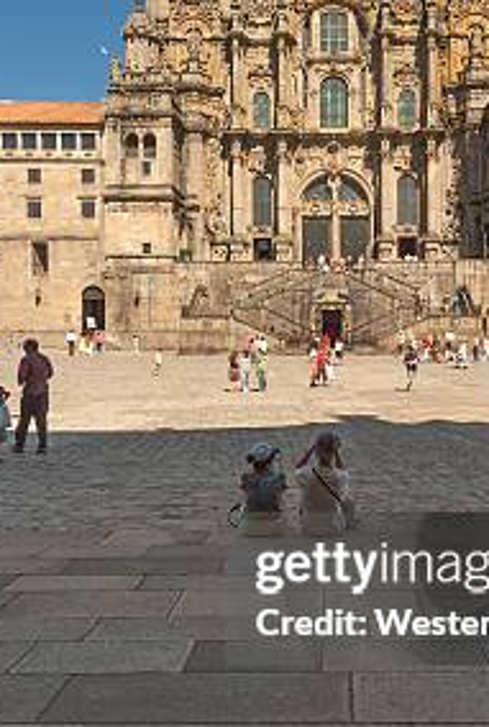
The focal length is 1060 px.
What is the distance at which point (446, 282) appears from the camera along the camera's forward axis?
55.3 m

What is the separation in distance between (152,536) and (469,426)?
12.1m

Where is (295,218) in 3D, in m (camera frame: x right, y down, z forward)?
(3.19, -8.98, 65.09)

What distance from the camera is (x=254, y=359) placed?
102 feet

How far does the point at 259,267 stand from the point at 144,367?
17.2m

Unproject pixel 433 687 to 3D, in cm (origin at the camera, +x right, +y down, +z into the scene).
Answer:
(101, 172, 562)

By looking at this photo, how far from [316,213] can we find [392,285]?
12.8m

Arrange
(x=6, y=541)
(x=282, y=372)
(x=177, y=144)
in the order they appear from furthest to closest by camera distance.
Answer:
1. (x=177, y=144)
2. (x=282, y=372)
3. (x=6, y=541)

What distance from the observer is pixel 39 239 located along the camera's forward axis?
2481 inches

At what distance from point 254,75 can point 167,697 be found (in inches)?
2497

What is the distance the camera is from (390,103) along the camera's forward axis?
211ft

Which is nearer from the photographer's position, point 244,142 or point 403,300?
point 403,300

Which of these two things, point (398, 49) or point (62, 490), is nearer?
point (62, 490)

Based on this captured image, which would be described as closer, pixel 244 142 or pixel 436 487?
pixel 436 487

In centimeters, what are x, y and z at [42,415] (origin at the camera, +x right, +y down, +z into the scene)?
(-309, 79, 1670)

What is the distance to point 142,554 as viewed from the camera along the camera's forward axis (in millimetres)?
9190

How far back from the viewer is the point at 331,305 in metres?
53.7

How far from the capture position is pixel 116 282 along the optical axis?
59.1 m

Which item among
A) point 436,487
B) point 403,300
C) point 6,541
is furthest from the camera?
point 403,300

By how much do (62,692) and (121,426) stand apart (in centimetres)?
1614

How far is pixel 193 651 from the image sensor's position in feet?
20.8

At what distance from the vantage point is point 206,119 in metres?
63.6

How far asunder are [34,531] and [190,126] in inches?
2162
